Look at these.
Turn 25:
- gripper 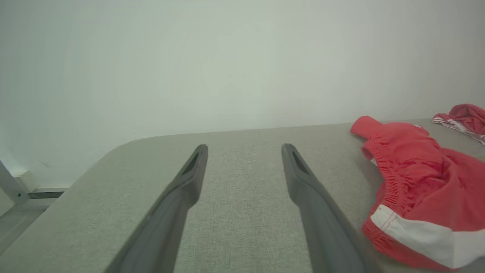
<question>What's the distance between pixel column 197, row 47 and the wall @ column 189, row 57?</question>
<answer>approx. 3.9 cm</answer>
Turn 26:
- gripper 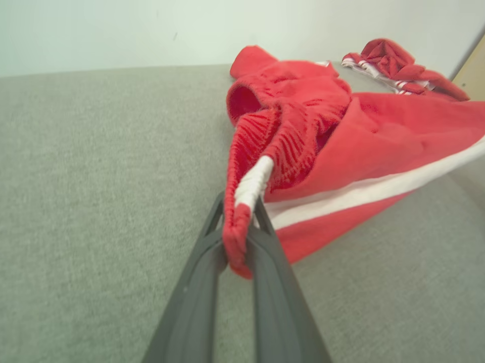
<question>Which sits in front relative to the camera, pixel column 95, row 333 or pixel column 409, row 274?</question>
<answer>pixel column 95, row 333</answer>
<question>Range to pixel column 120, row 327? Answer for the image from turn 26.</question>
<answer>approx. 11.6 cm</answer>
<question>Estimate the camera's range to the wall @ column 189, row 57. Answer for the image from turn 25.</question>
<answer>approx. 56.3 cm</answer>
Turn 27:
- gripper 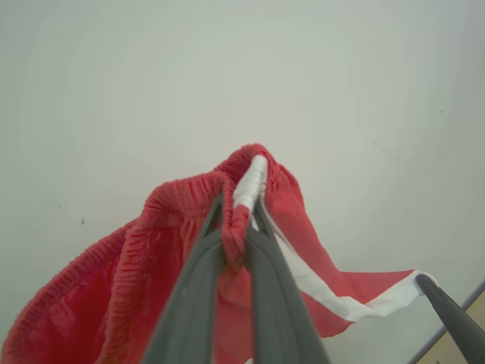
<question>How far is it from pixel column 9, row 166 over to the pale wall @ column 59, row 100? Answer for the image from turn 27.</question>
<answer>approx. 8.6 cm</answer>
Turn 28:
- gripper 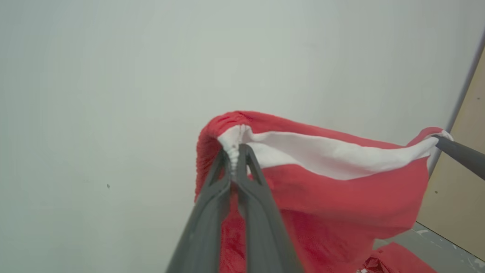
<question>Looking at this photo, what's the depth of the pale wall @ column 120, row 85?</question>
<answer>approx. 32.0 cm</answer>
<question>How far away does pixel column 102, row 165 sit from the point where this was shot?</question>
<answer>approx. 34.7 cm</answer>
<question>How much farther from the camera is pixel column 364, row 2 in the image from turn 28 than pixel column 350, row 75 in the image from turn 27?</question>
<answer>15.1 cm</answer>
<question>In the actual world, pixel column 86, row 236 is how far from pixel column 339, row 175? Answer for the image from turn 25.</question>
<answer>approx. 37.7 cm</answer>
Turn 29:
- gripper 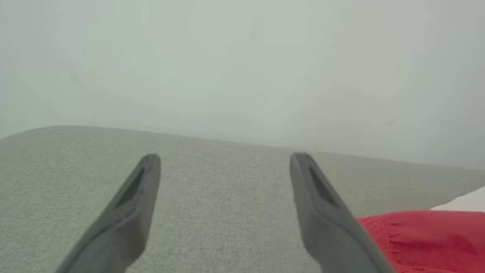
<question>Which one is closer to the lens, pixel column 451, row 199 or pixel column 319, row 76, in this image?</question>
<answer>pixel column 451, row 199</answer>
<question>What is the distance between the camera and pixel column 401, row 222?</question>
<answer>approx. 23.8 cm</answer>
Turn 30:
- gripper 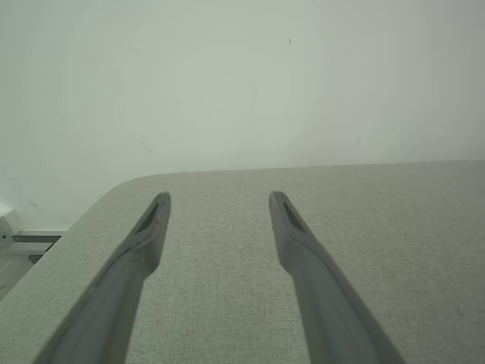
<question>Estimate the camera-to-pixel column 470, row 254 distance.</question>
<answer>approx. 28.8 cm</answer>
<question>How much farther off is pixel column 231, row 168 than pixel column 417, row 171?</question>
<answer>approx. 24.0 cm</answer>
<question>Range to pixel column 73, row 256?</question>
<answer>approx. 33.1 cm</answer>
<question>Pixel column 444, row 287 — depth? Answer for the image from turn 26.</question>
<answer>approx. 17.6 cm</answer>
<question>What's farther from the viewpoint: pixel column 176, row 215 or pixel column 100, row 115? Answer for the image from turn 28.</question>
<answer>pixel column 176, row 215</answer>
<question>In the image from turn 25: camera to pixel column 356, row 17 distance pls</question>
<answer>approx. 53.2 cm</answer>
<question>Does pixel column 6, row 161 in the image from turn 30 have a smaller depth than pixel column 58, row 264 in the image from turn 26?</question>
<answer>no</answer>
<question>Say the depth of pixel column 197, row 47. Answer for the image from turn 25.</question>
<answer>approx. 55.1 cm</answer>
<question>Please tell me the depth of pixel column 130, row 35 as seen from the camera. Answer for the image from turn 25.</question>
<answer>approx. 53.2 cm</answer>
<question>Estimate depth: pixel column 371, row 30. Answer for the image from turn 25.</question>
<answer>approx. 54.9 cm</answer>
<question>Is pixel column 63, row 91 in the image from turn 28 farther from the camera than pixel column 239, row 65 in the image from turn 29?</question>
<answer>no</answer>
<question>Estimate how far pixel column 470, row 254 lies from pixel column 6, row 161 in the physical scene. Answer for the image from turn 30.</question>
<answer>approx. 112.8 cm</answer>
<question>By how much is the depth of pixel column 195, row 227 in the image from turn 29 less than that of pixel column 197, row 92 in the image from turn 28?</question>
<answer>10.2 cm</answer>
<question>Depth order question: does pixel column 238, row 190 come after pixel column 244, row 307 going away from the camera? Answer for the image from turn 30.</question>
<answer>yes</answer>
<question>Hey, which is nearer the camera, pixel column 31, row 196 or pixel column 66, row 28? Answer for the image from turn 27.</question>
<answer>pixel column 66, row 28</answer>
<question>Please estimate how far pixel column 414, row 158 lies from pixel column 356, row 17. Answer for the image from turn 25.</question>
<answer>approx. 47.7 cm</answer>
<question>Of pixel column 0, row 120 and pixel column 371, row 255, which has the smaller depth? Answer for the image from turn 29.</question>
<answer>pixel column 371, row 255</answer>
